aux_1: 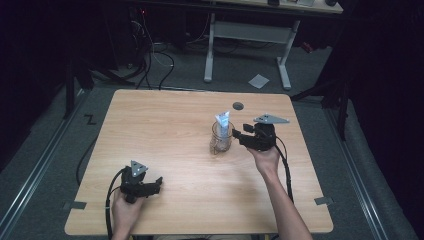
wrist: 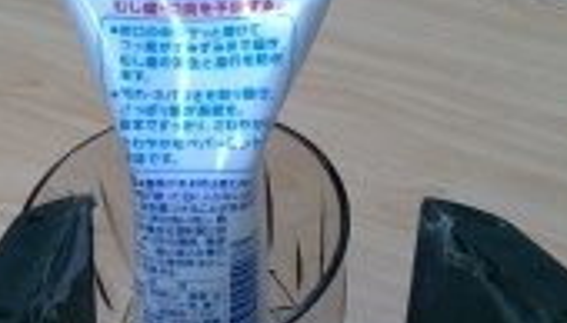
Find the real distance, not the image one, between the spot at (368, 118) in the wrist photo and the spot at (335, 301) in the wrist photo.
19.0 cm
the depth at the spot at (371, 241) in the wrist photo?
28.7 cm
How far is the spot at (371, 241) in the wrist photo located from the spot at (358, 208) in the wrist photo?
1.8 cm
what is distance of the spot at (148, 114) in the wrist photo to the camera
15.2 cm
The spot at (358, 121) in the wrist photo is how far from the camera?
33.9 cm
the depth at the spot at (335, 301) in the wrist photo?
15.8 cm
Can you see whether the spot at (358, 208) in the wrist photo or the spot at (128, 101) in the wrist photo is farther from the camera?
the spot at (358, 208) in the wrist photo
